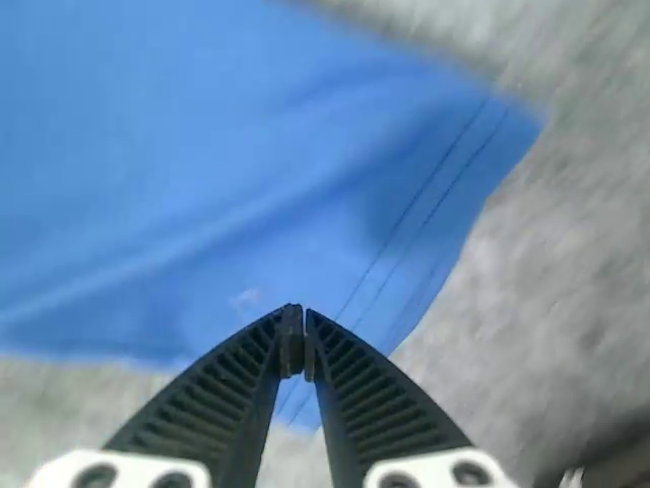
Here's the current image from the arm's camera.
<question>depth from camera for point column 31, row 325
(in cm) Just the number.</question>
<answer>19.4</answer>
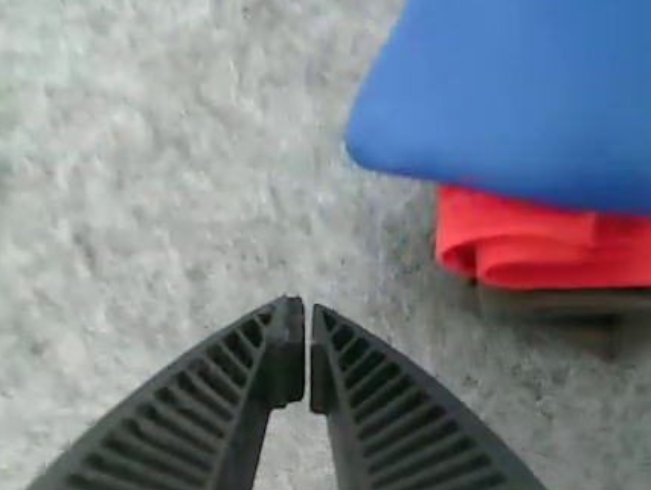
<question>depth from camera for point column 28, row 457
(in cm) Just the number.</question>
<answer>20.5</answer>
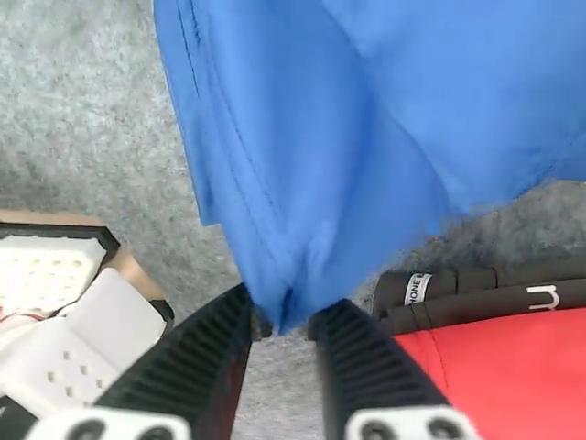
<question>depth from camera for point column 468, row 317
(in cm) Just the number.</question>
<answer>18.7</answer>
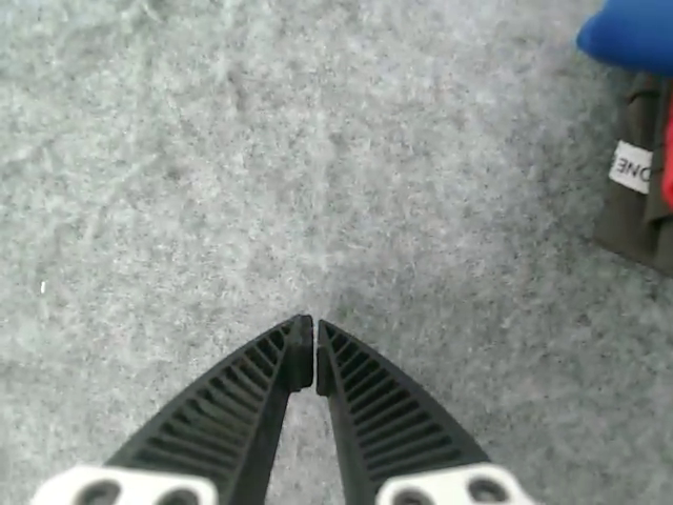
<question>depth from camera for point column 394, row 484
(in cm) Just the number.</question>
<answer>7.4</answer>
